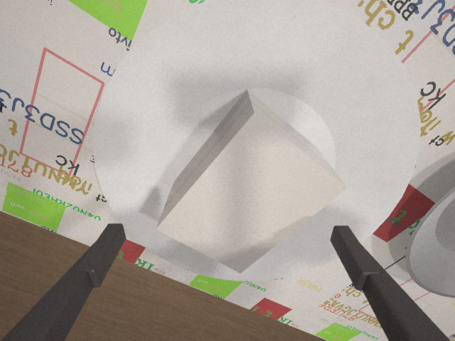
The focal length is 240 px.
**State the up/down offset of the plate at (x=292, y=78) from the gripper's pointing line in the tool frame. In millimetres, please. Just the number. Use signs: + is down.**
-59

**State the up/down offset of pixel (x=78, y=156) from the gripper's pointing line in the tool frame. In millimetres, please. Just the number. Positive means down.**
-8

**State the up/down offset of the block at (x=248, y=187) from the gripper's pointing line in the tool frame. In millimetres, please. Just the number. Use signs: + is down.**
-15

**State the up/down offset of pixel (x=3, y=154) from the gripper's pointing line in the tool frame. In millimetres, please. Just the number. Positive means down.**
-9

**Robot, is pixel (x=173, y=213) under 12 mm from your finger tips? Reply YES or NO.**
NO

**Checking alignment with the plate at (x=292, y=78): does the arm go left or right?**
right

